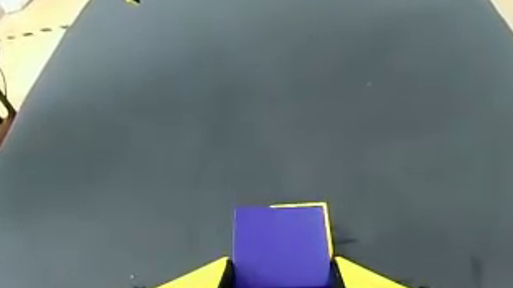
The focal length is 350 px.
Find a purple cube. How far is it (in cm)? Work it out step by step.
Pixel: (281, 255)
Endpoints: (233, 250), (327, 248)
Span in pixels = √((327 − 233)² + (250 − 248)²) = 94 px
True span ≈ 3.0 cm
Depth = focal length × true span / span in pixels = 350 × 3.0 / 94 = 11.2 cm
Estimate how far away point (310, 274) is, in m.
0.100
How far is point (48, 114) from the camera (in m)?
0.336
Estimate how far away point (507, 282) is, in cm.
22.8
